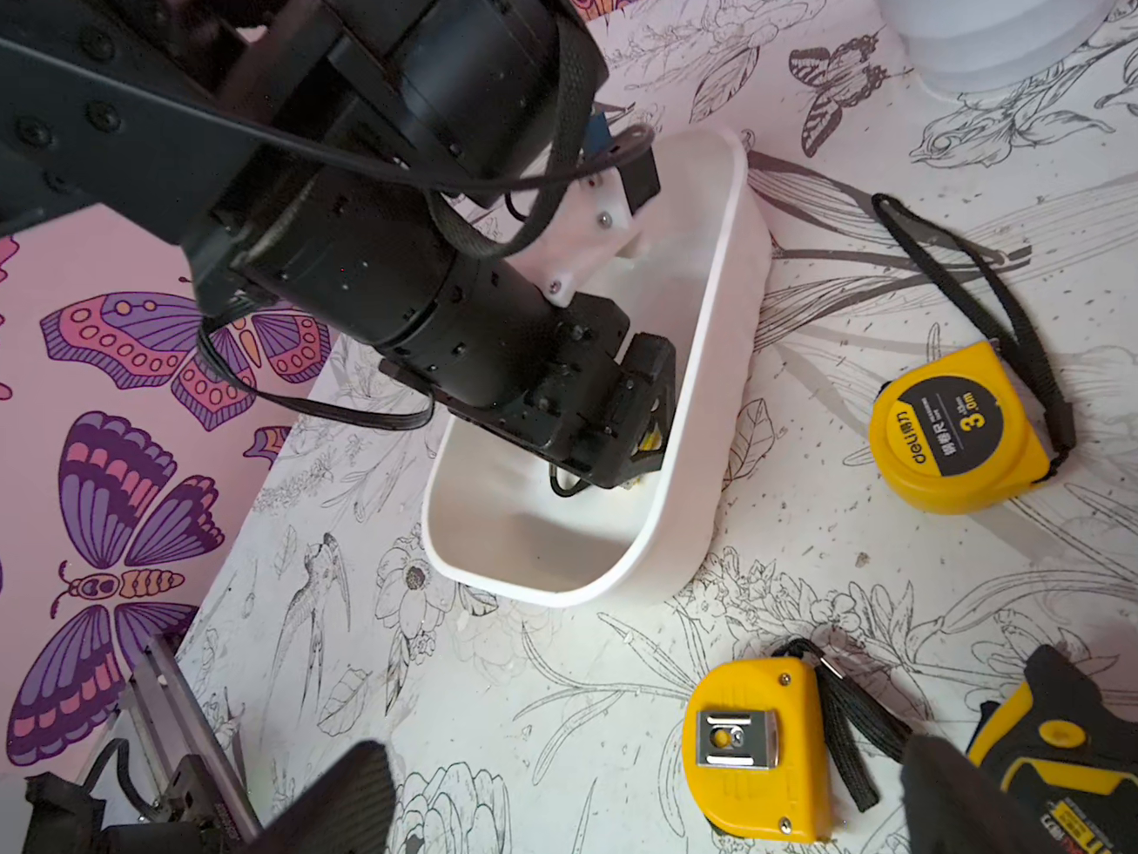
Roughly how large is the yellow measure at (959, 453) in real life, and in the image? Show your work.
Real size ≈ 5.5 cm
Edge pixels: (917, 370), (986, 506)
Apparent size = √((986 − 917)² + (506 − 370)²) = 153 px
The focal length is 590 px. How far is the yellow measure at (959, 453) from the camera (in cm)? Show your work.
Distance from the camera = focal length × real size / apparent size = 590 × 5.5 / 153 = 21.2 cm
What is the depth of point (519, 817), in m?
0.294
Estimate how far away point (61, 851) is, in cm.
33.3
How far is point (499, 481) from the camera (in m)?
0.342
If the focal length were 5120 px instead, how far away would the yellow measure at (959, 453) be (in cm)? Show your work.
Distance from the camera = focal length × real size / apparent size = 5120 × 5.5 / 153 = 184.1 cm
